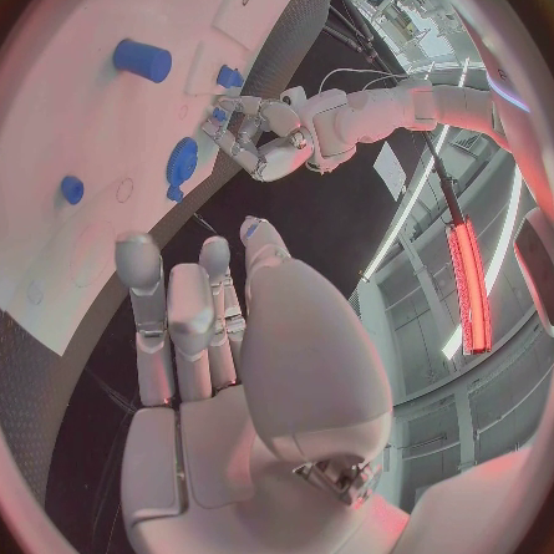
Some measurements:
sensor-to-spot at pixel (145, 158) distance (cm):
13
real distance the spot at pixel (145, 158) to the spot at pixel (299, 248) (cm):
102
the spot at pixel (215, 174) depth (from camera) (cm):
42
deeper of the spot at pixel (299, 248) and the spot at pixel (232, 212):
spot at pixel (299, 248)
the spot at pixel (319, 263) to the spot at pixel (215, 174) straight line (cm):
88
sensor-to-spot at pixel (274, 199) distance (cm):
100
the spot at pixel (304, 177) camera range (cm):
95
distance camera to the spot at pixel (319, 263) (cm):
115
